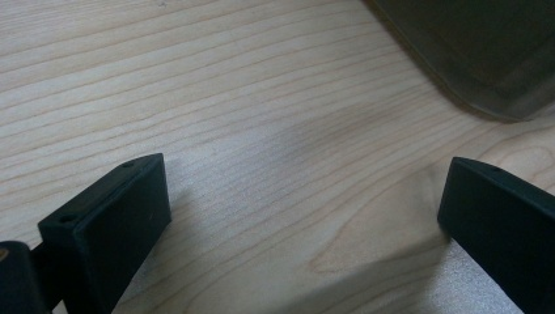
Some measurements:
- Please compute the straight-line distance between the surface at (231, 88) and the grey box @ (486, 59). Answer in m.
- ~0.100 m.
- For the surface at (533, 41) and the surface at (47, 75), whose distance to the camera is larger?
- The surface at (47, 75).
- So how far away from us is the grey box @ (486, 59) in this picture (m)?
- ~0.106 m.
